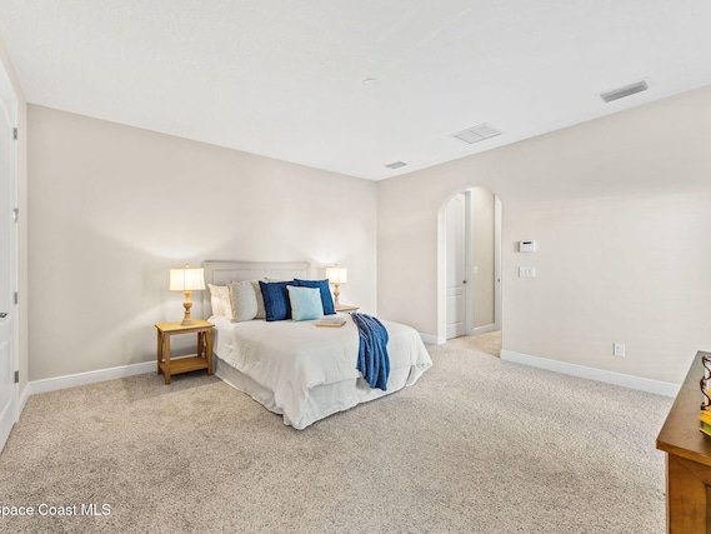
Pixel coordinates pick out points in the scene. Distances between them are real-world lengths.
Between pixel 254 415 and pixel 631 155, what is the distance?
429cm

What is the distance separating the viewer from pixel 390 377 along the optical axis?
336 centimetres

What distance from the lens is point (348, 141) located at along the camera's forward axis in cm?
430

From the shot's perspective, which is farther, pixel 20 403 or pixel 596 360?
pixel 596 360

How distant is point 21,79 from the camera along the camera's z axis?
9.15 feet

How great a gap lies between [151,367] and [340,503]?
3000mm

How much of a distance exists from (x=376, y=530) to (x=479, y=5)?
290cm

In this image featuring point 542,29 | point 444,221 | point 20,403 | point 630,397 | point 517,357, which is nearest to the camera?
point 542,29

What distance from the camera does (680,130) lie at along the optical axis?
329 centimetres

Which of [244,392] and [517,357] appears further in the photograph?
[517,357]

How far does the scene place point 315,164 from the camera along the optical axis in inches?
207

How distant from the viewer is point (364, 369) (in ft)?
9.89

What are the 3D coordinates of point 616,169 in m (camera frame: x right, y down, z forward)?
(2.64, -0.99, 3.65)

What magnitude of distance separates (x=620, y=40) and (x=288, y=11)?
2.24 metres

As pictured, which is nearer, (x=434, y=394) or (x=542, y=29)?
(x=542, y=29)

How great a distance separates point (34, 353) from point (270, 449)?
2.64 meters

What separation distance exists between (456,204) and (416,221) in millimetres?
792

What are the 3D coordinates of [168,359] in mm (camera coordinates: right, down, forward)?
(-1897, 933, 3441)

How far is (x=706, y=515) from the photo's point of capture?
3.10 ft

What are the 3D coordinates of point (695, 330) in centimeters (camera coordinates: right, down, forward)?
(302, 57, 324)

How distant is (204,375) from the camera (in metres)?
3.76

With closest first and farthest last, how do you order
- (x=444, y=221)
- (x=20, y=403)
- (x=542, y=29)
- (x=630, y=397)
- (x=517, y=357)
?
(x=542, y=29) → (x=20, y=403) → (x=630, y=397) → (x=517, y=357) → (x=444, y=221)

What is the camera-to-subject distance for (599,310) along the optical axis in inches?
149
